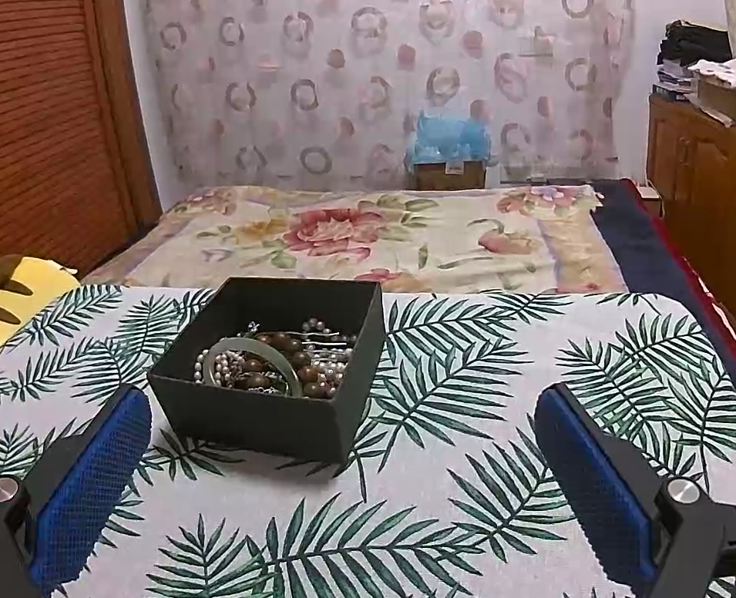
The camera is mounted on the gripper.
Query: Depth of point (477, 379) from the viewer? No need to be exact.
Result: Roughly 33 centimetres.
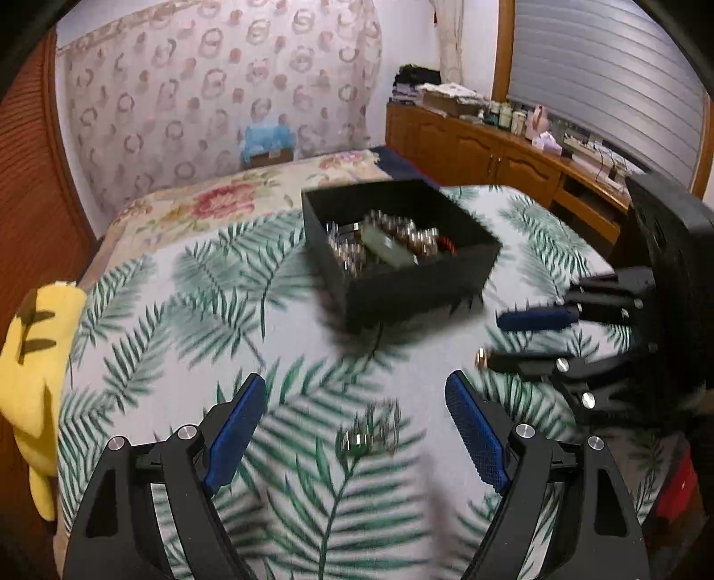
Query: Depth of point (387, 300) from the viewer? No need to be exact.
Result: Roughly 18 centimetres.
